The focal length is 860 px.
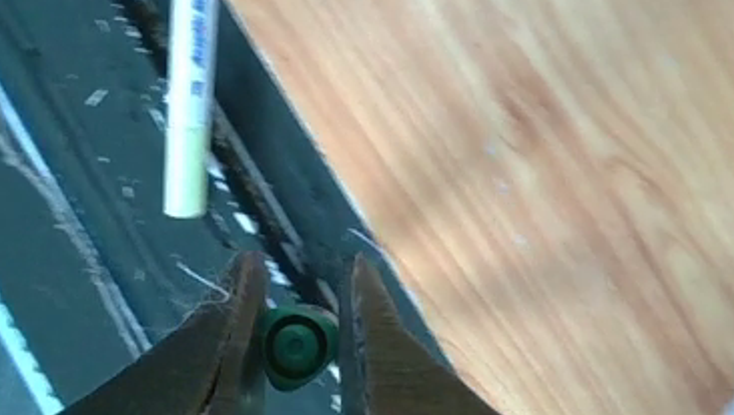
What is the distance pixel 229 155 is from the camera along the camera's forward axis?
0.29m

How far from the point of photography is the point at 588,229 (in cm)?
23.9

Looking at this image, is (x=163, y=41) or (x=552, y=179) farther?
(x=163, y=41)

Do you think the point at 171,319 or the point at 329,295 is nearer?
the point at 329,295

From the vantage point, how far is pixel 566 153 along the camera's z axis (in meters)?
0.24

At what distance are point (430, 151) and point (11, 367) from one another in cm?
19.8

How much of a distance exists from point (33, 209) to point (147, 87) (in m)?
0.07

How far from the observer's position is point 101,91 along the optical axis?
297 mm

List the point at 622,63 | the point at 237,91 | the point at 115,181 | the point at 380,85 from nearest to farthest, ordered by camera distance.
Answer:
the point at 622,63 < the point at 380,85 < the point at 237,91 < the point at 115,181

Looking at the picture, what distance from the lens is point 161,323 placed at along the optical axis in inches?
12.05

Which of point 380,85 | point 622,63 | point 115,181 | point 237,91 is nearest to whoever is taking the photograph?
point 622,63

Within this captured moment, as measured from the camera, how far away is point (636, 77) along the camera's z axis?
225 millimetres

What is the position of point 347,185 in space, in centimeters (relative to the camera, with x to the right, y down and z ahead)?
(-0.6, -0.7, 26.6)

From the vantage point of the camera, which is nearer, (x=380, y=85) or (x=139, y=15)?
(x=380, y=85)

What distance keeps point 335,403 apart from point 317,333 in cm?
16.4

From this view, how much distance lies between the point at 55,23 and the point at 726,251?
0.752ft

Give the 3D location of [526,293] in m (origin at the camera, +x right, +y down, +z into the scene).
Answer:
(0.045, 0.024, 0.250)

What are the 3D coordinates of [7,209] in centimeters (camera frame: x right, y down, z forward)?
(-13.6, 0.1, 32.3)

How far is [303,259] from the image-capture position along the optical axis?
11.12 inches

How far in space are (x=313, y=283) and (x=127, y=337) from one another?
77mm

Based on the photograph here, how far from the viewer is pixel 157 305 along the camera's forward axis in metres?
0.30

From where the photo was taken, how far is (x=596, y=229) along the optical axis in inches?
9.37
